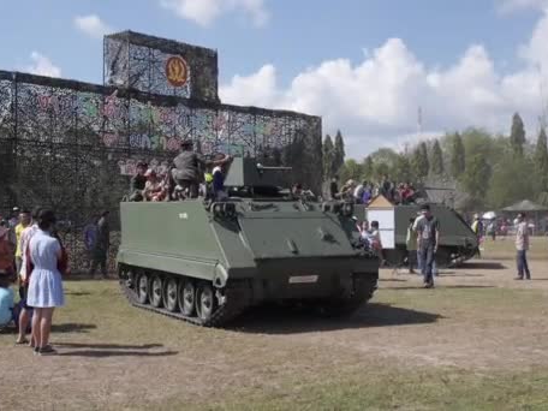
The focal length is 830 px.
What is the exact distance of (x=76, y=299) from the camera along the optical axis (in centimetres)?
1525

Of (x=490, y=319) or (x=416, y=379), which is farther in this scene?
(x=490, y=319)

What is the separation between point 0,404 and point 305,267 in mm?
5384

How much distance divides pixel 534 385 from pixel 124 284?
29.9 ft

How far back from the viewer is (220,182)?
12.9 m

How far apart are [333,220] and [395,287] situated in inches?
234

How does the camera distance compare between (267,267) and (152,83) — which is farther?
(152,83)

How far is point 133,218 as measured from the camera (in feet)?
48.4

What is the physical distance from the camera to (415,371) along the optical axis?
8.27 meters

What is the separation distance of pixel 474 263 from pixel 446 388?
19.6 metres

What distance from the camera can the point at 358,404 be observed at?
6.85 meters

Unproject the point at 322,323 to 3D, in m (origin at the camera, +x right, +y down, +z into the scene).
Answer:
(0.72, 1.75, 12.28)

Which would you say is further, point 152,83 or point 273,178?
point 152,83

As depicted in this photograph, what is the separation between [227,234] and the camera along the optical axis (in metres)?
11.5

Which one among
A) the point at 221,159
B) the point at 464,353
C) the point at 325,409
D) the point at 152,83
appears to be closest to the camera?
the point at 325,409

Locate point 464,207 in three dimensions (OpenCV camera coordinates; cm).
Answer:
(1697, 16, 7448)

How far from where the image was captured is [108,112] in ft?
70.6

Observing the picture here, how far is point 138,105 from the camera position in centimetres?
2212

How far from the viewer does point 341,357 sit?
30.0 feet

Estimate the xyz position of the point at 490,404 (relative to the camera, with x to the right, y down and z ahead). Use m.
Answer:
(1.78, 1.64, 6.88)

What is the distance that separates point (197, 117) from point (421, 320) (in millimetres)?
12490

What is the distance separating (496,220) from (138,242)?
5029cm

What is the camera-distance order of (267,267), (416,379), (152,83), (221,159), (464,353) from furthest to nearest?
(152,83) → (221,159) → (267,267) → (464,353) → (416,379)
